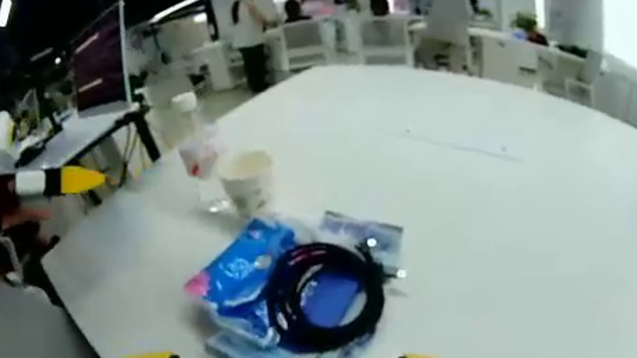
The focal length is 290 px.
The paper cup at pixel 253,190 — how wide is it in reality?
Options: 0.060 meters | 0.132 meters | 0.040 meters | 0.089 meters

0.060 meters

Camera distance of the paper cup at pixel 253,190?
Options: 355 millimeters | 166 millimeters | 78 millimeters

355 millimeters

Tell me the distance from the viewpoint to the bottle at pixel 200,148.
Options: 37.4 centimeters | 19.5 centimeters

37.4 centimeters

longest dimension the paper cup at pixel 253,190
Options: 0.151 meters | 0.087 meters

0.087 meters

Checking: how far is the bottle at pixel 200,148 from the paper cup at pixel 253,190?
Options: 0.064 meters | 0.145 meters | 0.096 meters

0.096 meters

